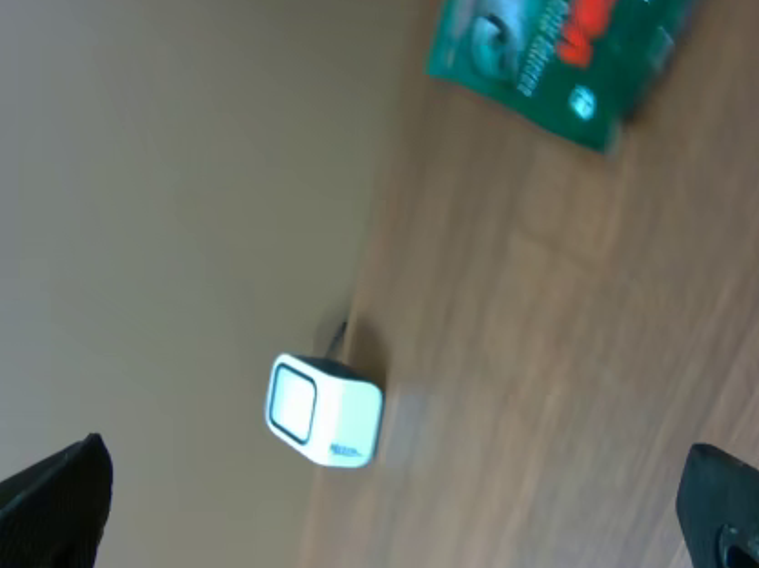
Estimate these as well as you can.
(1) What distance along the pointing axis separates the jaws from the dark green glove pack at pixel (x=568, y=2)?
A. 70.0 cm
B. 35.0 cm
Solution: B
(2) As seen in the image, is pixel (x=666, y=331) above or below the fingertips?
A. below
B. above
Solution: B
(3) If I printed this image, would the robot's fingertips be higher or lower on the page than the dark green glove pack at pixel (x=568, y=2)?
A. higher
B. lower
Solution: B
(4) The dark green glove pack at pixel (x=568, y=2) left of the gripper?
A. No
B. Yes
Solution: A
